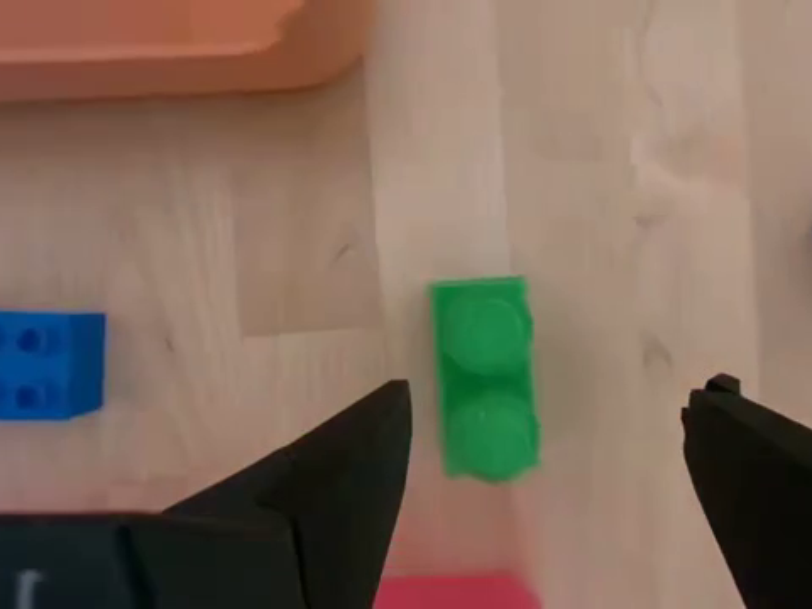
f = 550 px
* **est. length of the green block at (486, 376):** 2.3 inches
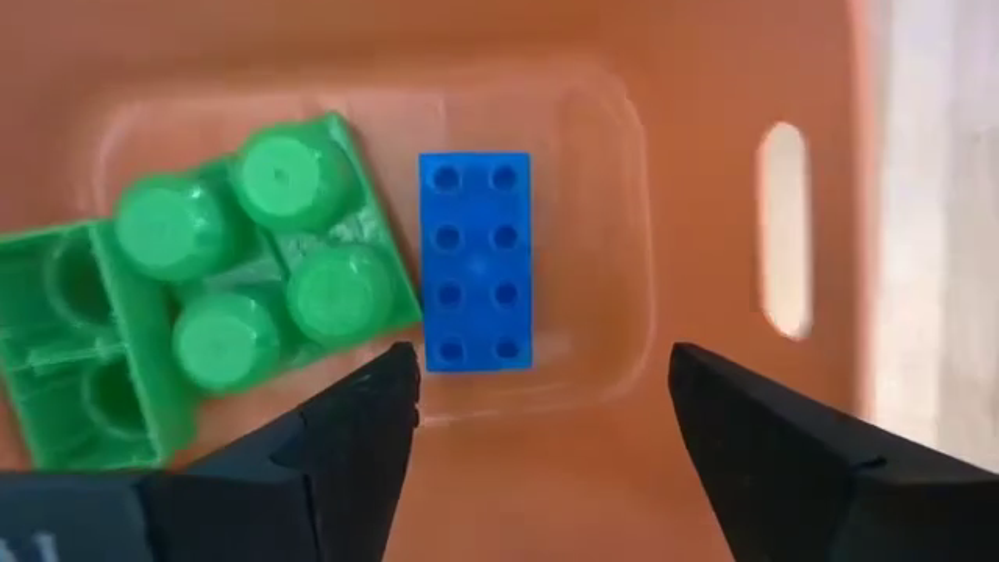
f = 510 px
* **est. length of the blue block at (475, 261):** 2.2 inches
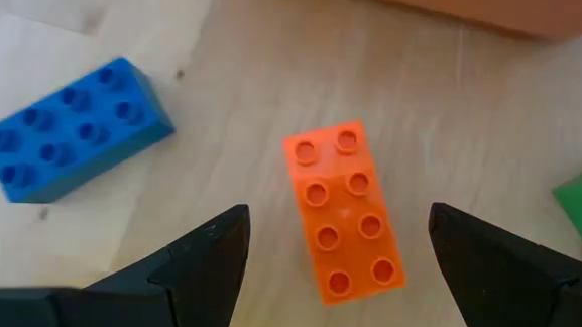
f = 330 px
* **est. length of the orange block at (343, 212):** 2.4 inches
